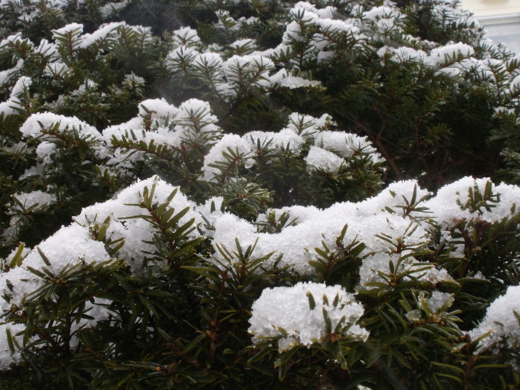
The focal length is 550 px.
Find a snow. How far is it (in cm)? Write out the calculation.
Position in the image: (303, 316)
Edges: (250, 318), (362, 313)
Size in pixels = sqrt((362 - 250)**2 + (318 - 313)**2) = 112 px
Physical size ~ 7.5 cm
Distance from the camera = focal length * physical size / size in pixels = 550 * 7.5 / 112 = 36.8 cm
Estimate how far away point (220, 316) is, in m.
0.422
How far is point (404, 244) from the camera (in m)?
0.423
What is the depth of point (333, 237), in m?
0.441
